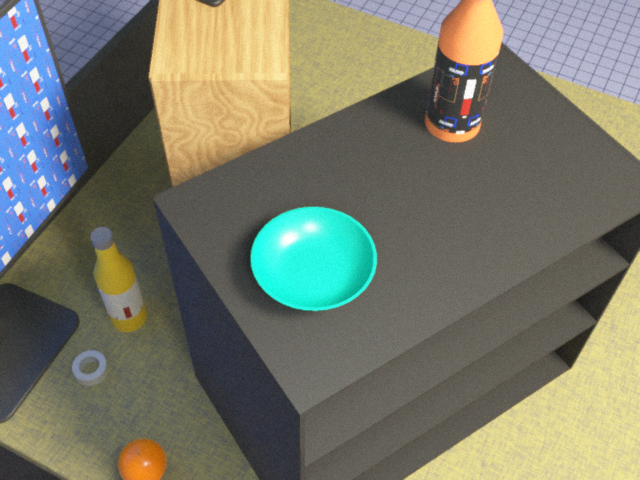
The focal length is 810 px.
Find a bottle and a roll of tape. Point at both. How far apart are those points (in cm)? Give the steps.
Bottle: at (117, 283), depth ~ 123.7 cm
Roll of tape: at (86, 359), depth ~ 130.6 cm
Gap in the image plane ~ 14.2 cm
Depth gap = 130.6 - 123.7 = 6.9 cm
Distance = sqrt(gap in the image plane**2 + depth gap**2) = sqrt(14.2**2 + 6.9**2) = 15.8 cm
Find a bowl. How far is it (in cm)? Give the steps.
Location: (313, 258)
Opposite edges: (251, 259), (376, 259)
Apparent span = 376 - 251 = 125 px
Actual span ~ 13.2 cm
Distance from the camera = focal length * actual span / apparent span = 810 * 13.2 / 125 = 85.5 cm
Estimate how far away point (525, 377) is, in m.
1.306
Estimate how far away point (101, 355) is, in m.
1.303
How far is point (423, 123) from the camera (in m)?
1.014
